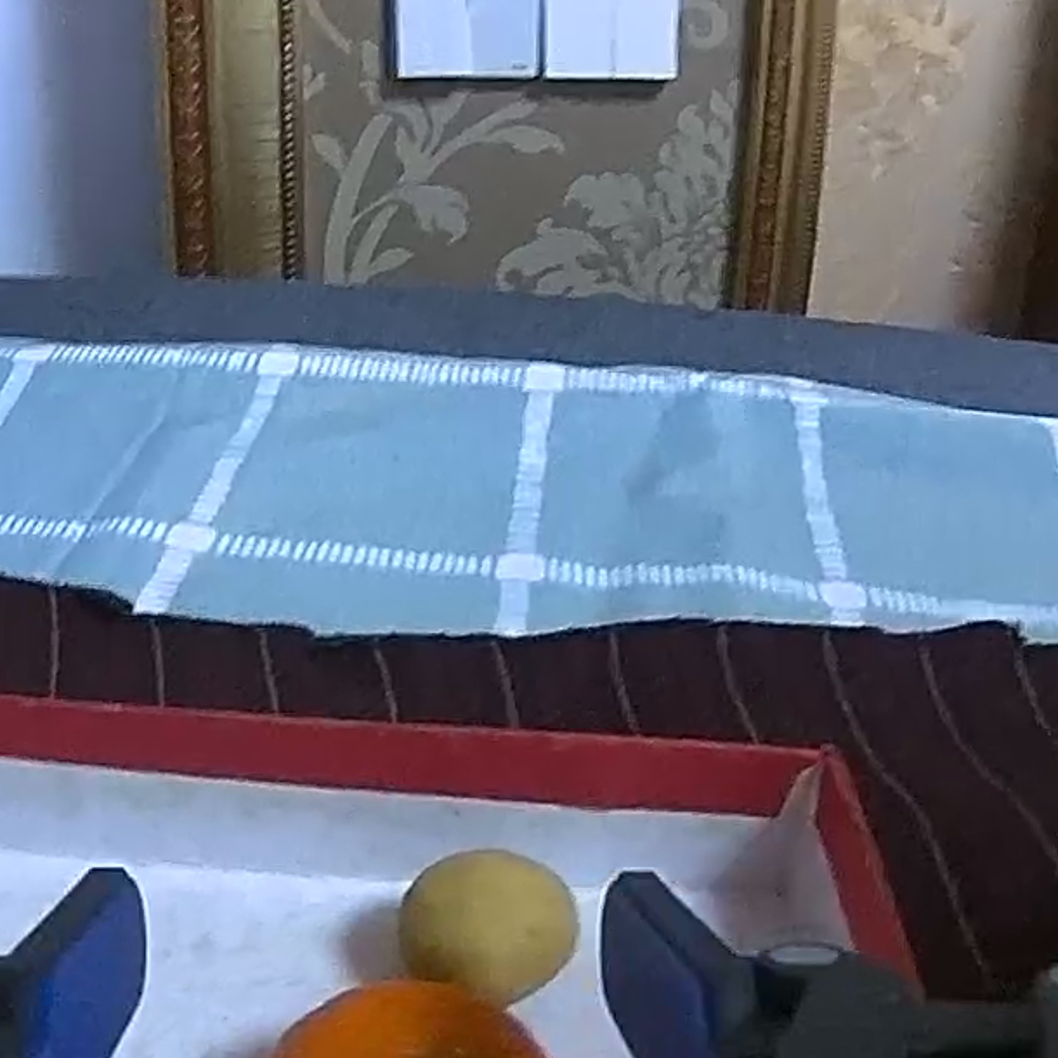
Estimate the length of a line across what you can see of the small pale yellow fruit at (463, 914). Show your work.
True span ≈ 2.9 cm
Endpoints: (406, 894), (571, 952)
Span in the image = sqrt((571 - 406)^2 + (952 - 894)^2) = 175 px
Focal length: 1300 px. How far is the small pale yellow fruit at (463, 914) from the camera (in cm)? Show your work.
Depth = focal length * true span / span in the image = 1300 * 2.9 / 175 = 21.5 cm
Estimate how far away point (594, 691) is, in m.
0.289
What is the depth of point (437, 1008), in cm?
17.7
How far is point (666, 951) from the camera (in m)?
0.104
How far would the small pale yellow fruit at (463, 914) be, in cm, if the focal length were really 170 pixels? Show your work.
Depth = focal length * true span / span in the image = 170 * 2.9 / 175 = 2.8 cm
